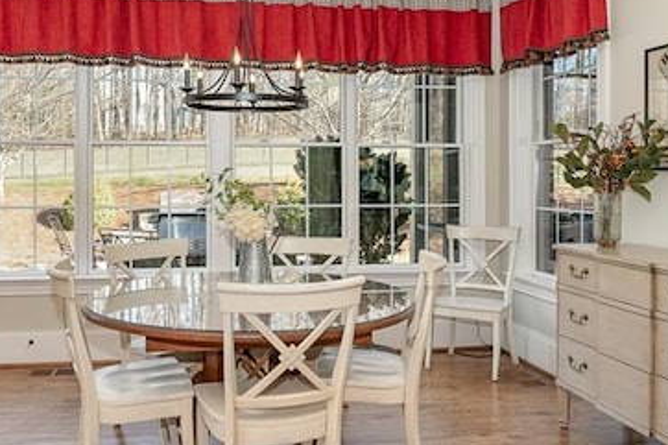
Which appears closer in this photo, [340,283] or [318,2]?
[340,283]

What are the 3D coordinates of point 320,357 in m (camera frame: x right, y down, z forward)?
(-0.07, 0.59, 3.19)

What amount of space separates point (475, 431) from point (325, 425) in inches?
52.4

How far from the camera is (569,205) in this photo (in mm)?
4613

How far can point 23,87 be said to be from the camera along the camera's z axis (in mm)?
4562

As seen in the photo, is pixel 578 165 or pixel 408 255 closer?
pixel 578 165

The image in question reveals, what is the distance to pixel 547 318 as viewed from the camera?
15.4 ft

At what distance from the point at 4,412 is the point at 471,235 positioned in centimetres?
308

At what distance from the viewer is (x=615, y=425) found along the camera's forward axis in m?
3.75

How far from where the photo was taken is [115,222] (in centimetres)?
476

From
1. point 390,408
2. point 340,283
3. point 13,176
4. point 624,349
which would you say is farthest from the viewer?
point 13,176

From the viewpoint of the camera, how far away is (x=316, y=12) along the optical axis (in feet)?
15.7

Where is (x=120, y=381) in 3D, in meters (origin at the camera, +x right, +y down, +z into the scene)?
(-0.85, 0.63, 2.84)

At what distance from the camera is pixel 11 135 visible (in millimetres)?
4560

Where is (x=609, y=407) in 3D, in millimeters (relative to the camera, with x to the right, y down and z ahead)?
(1178, 786, 3239)

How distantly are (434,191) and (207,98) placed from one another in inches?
108

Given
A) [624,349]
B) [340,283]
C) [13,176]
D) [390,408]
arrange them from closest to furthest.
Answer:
[340,283], [624,349], [390,408], [13,176]

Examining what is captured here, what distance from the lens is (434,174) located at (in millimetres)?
5316

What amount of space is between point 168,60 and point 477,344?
295cm

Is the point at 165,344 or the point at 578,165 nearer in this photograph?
the point at 165,344

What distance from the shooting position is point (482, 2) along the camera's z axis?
5096 mm

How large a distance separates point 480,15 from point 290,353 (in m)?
3.46

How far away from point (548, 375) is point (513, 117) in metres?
1.74
